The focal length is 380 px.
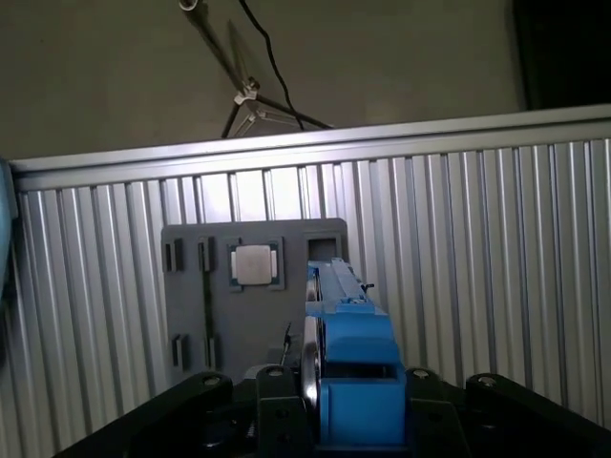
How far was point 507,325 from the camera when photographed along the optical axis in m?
0.426

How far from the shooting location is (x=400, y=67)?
1.170m

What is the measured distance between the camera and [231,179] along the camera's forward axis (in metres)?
0.423

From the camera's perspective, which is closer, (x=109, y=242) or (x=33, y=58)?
(x=109, y=242)

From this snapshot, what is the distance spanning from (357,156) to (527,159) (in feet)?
0.623

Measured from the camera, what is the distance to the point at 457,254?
42.2cm

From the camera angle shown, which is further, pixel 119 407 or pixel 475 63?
pixel 475 63

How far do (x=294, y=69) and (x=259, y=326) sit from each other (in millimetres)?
977

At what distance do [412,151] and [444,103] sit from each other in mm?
871

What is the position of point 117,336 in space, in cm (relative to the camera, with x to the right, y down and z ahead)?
(-21.2, 11.6, 42.6)

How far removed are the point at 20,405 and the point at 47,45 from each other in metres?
1.256

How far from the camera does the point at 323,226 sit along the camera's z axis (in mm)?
416

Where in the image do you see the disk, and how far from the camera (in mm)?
[353, 354], 112 mm

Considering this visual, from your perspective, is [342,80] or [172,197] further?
[342,80]

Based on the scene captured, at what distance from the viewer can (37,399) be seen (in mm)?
429

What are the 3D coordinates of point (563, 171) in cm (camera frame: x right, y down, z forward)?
(28.9, -7.1, 41.8)

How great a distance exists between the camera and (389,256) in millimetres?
422

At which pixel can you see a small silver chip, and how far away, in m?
(255, 264), 0.404 m

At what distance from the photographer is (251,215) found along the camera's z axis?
421 mm
